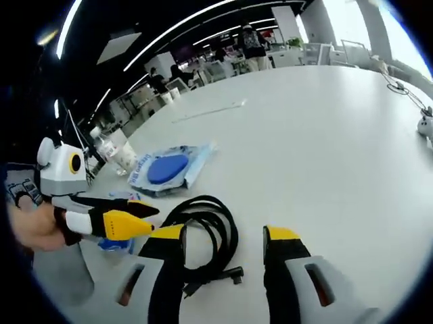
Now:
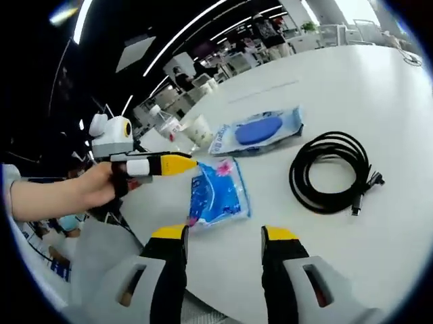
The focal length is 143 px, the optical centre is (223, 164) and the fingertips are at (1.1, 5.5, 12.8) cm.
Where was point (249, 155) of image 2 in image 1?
[150, 195]
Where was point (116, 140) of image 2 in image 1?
[58, 177]
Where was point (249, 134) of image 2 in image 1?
[156, 172]
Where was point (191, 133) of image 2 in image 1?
[118, 160]
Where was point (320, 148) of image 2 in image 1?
[189, 213]
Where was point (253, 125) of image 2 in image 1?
[164, 161]
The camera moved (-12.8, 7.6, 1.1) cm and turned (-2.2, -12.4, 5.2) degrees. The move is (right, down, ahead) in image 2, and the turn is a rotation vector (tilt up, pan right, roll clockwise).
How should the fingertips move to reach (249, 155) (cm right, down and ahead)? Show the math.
In image 1: (150, 195)
Lens distortion: too large to triangulate
Estimated depth ≈ 26.3 cm
Right of the camera = (x - centre x) × depth / focal length = (249 - 223) × 26.3 / 143 = 4.8 cm
Down from the camera = (y - centre y) × depth / focal length = (155 - 164) × 26.3 / 143 = -1.7 cm
From the fingertips = (right, down, depth) - fingertips = (4.8, -1.7, 26.3) - (1.1, 5.5, 12.8) = (3.7, -7.2, 13.5) cm
Between the fingers? no
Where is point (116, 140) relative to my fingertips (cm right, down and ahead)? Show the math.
In image 1: (58, 177)
Lens distortion: too large to triangulate
Estimated depth ≈ 17.1 cm
Right of the camera ≈ -16.4 cm
Down from the camera ≈ -3.7 cm
From the fingertips = (right, down, depth) - fingertips = (-16.4, -3.7, 17.1) - (1.1, 5.5, 12.8) = (-17.5, -9.2, 4.3) cm
Between the fingers? no
